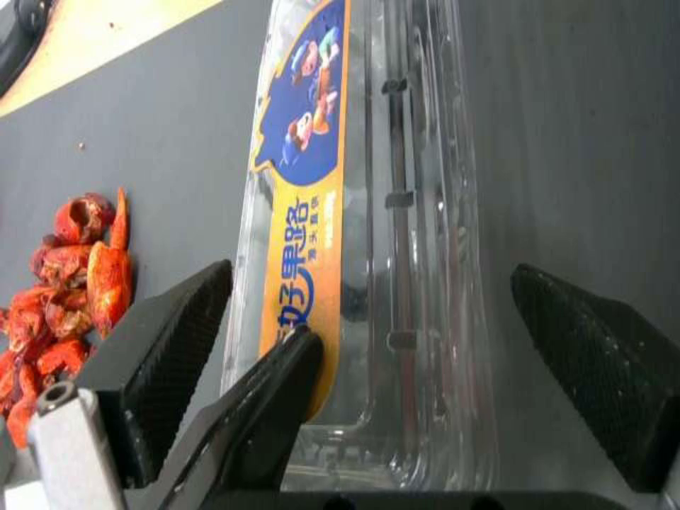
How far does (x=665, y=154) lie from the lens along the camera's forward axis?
12.4 cm

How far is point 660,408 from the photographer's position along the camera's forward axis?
65mm

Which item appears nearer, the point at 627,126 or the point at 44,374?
the point at 627,126

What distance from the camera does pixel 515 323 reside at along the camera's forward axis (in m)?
0.130

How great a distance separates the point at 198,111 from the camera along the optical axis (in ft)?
0.874

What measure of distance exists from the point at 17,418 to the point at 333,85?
0.243m

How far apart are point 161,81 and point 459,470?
323mm

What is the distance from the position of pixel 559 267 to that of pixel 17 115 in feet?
1.970

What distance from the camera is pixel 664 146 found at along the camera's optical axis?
0.411ft

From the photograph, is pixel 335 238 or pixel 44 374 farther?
pixel 44 374

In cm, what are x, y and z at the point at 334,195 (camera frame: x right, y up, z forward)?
(-0.2, 1.6, 12.3)

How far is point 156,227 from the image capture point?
9.62 inches

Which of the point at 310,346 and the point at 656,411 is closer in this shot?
the point at 656,411

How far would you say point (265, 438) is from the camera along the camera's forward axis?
83 mm

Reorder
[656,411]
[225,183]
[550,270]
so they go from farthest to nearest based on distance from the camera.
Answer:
[225,183] → [550,270] → [656,411]

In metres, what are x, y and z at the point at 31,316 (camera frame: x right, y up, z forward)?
(-0.221, -0.032, 0.247)

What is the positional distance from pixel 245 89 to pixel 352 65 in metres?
0.133

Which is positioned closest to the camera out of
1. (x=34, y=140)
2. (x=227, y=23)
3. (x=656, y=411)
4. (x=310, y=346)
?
(x=656, y=411)

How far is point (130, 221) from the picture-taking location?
261 millimetres

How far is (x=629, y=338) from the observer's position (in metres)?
0.076

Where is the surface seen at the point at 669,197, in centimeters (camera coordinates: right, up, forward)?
(11.7, 1.6, 12.0)

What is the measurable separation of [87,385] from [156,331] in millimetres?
16

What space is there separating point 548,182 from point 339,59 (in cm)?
9.3
